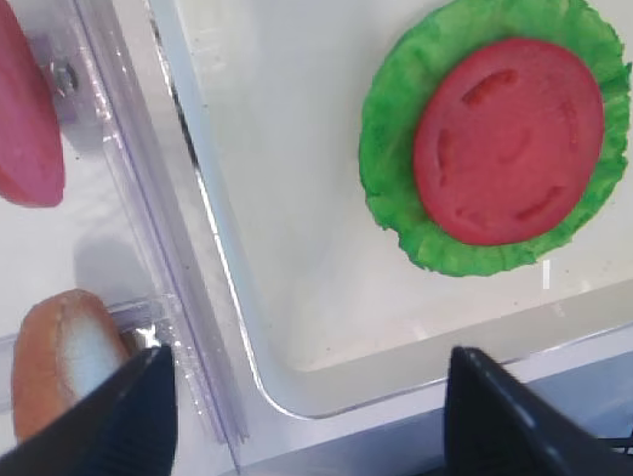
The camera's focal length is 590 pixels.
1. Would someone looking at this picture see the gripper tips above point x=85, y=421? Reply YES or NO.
YES
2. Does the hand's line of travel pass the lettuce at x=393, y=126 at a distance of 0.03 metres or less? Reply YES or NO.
NO
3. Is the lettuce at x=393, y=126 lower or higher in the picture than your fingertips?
higher
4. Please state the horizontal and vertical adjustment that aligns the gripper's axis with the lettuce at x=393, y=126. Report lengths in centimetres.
3.5 centimetres right, 2.3 centimetres up
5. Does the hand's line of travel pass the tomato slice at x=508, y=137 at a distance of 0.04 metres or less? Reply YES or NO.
NO
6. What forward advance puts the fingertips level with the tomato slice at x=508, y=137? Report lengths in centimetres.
13.4 centimetres
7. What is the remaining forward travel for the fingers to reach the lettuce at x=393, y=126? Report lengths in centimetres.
13.5 centimetres
